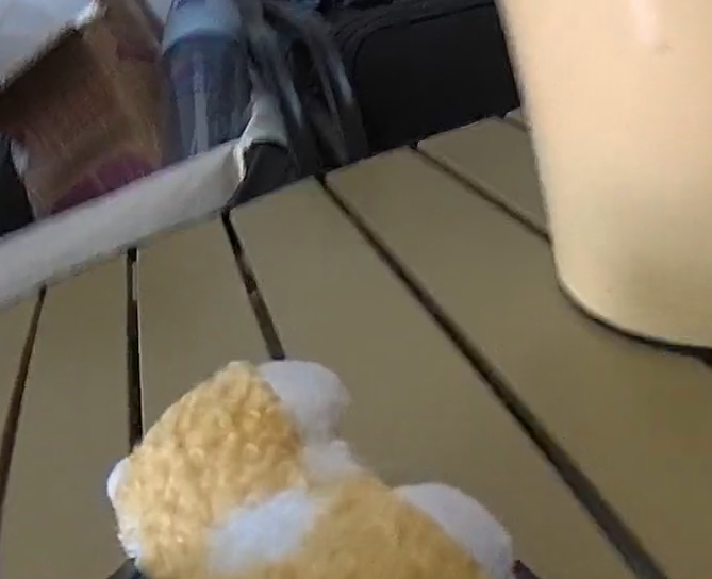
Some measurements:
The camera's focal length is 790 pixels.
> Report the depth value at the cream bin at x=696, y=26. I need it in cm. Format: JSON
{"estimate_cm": 18.1}
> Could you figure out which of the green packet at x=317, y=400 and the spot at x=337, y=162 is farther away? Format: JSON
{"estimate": null}
